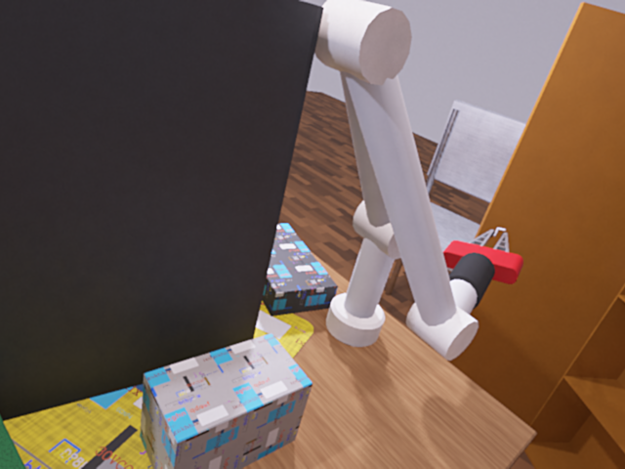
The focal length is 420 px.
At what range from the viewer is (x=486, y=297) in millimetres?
1081

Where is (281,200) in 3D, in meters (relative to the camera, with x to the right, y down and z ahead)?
(-0.027, -0.030, 0.381)

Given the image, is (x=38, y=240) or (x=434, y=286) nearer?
(x=38, y=240)

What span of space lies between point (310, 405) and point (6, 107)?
0.34m

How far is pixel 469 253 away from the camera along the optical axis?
56.5 cm

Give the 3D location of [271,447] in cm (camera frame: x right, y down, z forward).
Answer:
(-3.4, 18.2, 36.2)

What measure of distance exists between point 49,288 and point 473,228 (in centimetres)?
142.4

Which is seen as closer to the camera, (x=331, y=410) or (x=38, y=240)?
(x=38, y=240)

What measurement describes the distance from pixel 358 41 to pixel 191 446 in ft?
0.98

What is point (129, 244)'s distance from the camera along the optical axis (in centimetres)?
32.3

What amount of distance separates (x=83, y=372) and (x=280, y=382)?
6.51 inches

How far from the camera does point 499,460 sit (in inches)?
16.14

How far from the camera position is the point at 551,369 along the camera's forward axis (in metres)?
1.15

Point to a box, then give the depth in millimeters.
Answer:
(295, 277), 545 millimeters

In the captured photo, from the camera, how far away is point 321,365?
0.47 metres

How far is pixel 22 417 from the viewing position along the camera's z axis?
0.35 metres

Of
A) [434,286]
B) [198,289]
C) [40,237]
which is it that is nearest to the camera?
[40,237]

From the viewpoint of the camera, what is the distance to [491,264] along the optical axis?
55.0 cm
